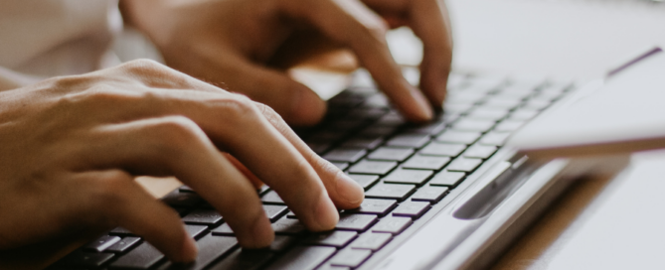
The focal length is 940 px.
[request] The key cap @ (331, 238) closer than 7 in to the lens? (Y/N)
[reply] N
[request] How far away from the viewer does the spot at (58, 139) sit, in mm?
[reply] 267 mm, roughly.
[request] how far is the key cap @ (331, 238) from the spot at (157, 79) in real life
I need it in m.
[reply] Best guess: 0.078 m.
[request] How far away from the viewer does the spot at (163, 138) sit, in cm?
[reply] Roughly 25.7 cm from the viewpoint.
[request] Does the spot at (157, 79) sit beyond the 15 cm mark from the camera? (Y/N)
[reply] Y
